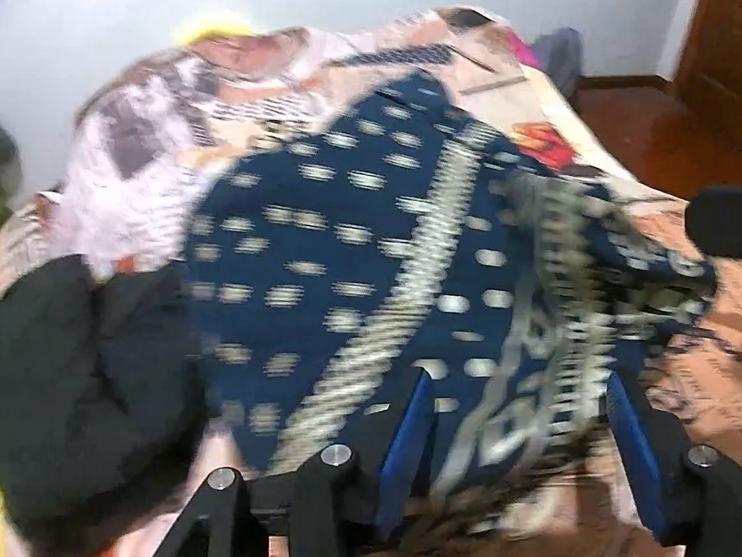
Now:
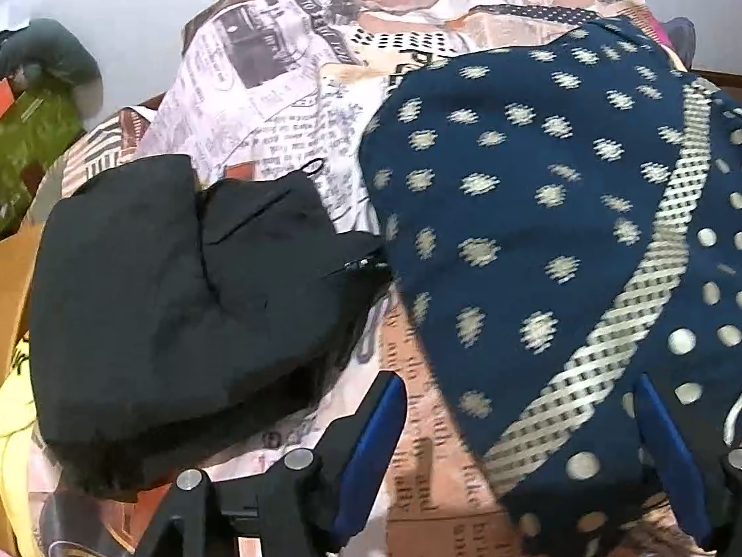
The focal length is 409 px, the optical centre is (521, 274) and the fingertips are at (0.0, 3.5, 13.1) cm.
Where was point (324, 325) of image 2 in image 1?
[175, 411]
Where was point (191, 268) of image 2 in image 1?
[88, 367]
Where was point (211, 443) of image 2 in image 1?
[130, 511]
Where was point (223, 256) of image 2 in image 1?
[113, 350]
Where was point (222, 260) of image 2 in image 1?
[112, 355]
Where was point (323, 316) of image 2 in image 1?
[173, 403]
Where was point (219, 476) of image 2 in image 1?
[143, 538]
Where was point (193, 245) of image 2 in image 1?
[89, 344]
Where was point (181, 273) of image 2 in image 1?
[81, 372]
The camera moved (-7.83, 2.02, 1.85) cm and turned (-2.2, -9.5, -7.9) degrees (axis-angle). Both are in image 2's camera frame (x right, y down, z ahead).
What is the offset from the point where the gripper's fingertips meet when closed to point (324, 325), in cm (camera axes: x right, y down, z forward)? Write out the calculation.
In image 1: (175, 411)
Lens distortion: too large to triangulate
Depth ≈ 16.8 cm
Right of the camera ≈ -8.8 cm
Down from the camera ≈ 2.3 cm
Offset = (right, down, depth) - fingertips = (-8.8, 2.3, 16.8) - (0.0, 3.5, 13.1) = (-8.8, -1.2, 3.7) cm
Would closing now pinch that exact spot? no
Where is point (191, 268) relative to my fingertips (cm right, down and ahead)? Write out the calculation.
In image 1: (88, 367)
Lens distortion: too large to triangulate
Depth ≈ 16.1 cm
Right of the camera ≈ -17.1 cm
Down from the camera ≈ -0.3 cm
Offset = (right, down, depth) - fingertips = (-17.1, -0.3, 16.1) - (0.0, 3.5, 13.1) = (-17.1, -3.8, 3.0) cm
Would closing now pinch that exact spot? no
